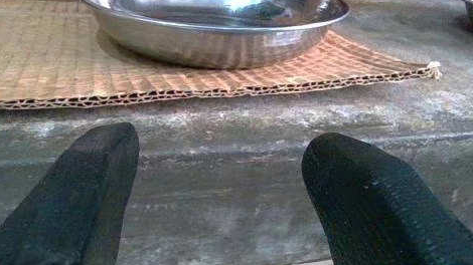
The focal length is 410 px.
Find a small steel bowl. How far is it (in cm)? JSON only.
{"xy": [198, 31], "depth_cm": 18.6}
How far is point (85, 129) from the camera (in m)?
0.165
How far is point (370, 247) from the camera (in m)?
0.070
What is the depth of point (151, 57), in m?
0.217
